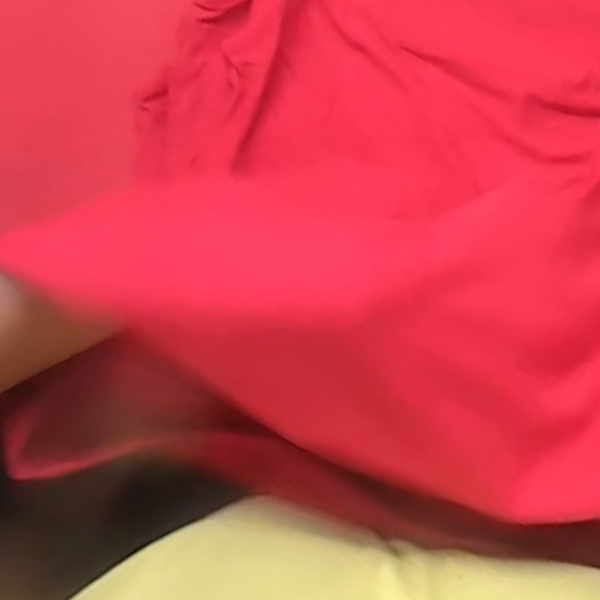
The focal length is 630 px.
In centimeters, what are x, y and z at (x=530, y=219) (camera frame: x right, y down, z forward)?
(12.0, -4.2, 31.2)

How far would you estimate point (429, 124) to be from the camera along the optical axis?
1.482 ft

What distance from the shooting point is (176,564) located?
0.897 feet

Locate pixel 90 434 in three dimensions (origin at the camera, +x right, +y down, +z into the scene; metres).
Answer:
(-0.087, 0.052, 0.333)

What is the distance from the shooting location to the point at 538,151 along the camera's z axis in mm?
426

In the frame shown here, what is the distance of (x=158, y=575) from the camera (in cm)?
26.8

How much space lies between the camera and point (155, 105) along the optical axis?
516 millimetres

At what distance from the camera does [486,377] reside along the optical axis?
0.803ft

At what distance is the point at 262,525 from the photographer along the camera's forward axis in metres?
0.295

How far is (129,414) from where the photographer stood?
33.2 cm

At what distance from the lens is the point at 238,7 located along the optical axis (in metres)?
0.485

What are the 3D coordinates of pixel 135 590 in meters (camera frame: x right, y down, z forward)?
(-0.049, 0.091, 0.263)
